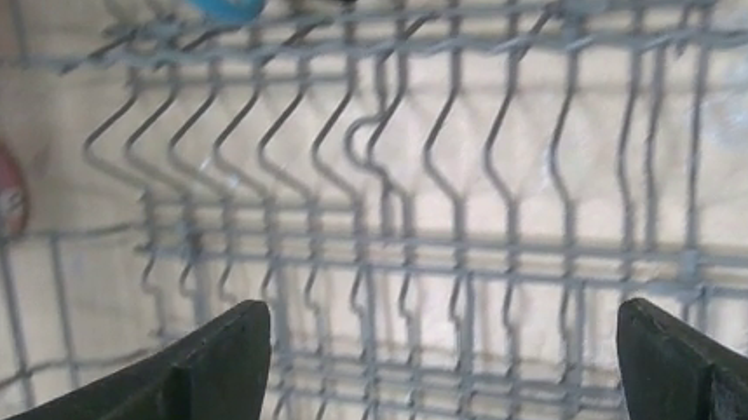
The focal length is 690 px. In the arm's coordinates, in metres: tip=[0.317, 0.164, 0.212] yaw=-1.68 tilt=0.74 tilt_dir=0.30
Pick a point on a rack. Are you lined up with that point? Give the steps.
Rack: at (442, 168)
Spot straight below the gripper: (586, 189)
Gap right in the picture ≈ -0.074 m
Gap up in the picture ≈ 0.008 m
Picture right, in the arm's axes = (cos(yaw), sin(yaw)) = (cos(-1.68), sin(-1.68)) = (-0.109, -0.994)
Picture up, in the arm's axes = (-sin(yaw), cos(yaw)) = (0.994, -0.109)
Move = gap right × picture right + gap up × picture up = -0.074 × (-0.109, -0.994) + 0.008 × (0.994, -0.109) = (0.016, 0.073) m
New position = tip + move = (0.317, 0.164) + (0.016, 0.073) = (0.333, 0.237) m
Distance to move = √(0.016² + 0.073²) = 0.075 m
Lined up (within 0.02 m)? 0.075 ≥ 0.02, so no
